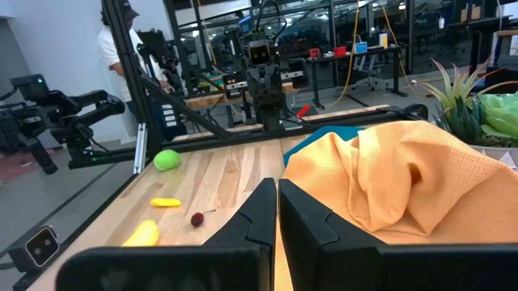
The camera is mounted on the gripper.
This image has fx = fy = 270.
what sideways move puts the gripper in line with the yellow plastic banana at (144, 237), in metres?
left by 0.176 metres
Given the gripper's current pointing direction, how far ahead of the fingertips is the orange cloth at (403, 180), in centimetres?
18.1 centimetres
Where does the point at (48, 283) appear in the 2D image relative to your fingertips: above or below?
below
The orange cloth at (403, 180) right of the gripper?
yep
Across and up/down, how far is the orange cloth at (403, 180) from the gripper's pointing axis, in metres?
right by 0.162 metres / down by 0.096 metres
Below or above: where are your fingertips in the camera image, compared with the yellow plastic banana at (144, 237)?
above
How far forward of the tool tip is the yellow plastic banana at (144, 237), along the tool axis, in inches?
8.4 inches
